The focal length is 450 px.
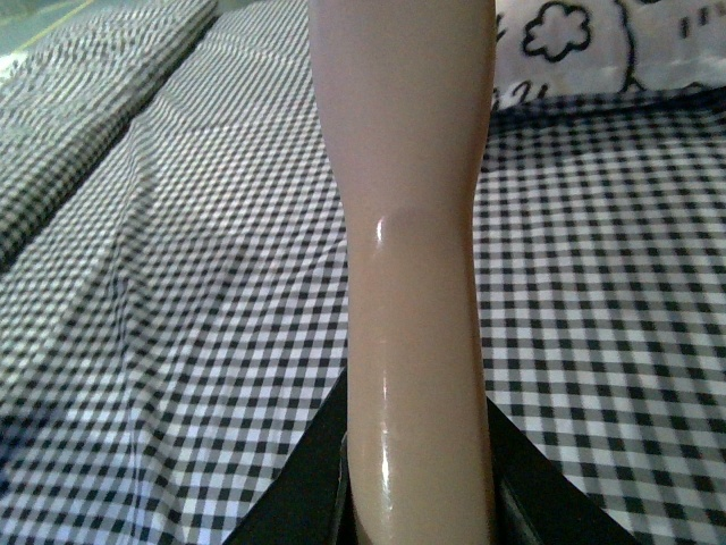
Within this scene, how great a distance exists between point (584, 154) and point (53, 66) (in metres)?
1.175

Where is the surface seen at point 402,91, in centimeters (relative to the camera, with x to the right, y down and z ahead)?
(0.7, -3.5, 8.5)

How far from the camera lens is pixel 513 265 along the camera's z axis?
17.12 inches

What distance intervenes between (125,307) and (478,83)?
52.8 centimetres

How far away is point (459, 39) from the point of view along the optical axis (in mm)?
87

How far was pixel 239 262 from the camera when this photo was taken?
54.4 cm

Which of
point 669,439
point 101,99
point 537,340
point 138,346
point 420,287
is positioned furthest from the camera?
point 101,99

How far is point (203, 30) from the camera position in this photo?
1179mm

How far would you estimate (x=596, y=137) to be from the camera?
0.520 metres

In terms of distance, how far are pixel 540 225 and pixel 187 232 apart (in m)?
0.448

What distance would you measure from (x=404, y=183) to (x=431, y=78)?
2.2 centimetres

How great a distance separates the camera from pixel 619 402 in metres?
0.329

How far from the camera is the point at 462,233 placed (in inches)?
3.14

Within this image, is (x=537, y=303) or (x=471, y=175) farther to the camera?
(x=537, y=303)

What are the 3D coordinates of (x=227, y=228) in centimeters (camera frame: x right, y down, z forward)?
(-17.9, -6.5, 59.8)

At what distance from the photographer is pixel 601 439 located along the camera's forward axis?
317 mm

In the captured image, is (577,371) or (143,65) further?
(143,65)
